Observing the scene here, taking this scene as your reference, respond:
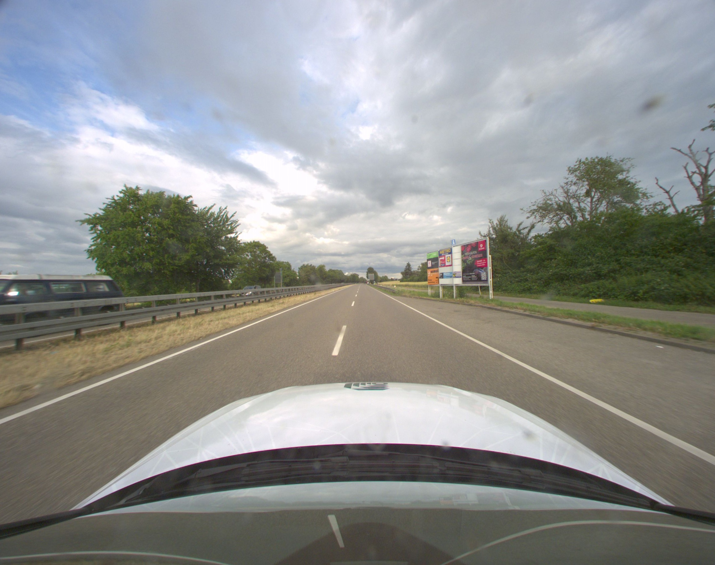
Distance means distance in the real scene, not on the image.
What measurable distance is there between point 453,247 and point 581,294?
26.0 ft

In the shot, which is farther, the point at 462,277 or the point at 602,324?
the point at 462,277

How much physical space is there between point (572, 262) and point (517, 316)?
462 inches

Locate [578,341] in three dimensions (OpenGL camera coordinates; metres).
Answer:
(5.18, -1.42, -6.40)

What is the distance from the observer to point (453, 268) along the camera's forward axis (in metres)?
19.9

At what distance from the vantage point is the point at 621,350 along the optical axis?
17.9 ft

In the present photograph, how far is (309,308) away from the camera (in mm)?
16429

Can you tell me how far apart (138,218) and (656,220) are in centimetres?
3942

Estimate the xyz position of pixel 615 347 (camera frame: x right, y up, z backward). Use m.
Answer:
(5.38, -1.40, -5.69)

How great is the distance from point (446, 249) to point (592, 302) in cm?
961

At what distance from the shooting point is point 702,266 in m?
11.4

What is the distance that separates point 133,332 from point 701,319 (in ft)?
56.1

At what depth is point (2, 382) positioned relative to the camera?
4029 millimetres

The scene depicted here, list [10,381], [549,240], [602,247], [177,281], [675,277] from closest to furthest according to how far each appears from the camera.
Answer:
[10,381] < [675,277] < [602,247] < [549,240] < [177,281]

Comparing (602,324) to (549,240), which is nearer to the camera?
(602,324)

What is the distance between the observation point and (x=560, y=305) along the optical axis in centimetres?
1348

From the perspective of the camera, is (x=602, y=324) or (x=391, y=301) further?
(x=391, y=301)

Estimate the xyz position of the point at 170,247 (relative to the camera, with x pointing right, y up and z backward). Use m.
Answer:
(-18.18, 3.15, -25.35)

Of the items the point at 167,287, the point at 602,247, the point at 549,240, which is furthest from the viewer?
the point at 167,287

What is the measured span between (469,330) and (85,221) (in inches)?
1277

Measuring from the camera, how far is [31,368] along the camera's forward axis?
4621mm

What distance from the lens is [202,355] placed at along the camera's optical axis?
588cm

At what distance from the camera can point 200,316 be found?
12.4 m
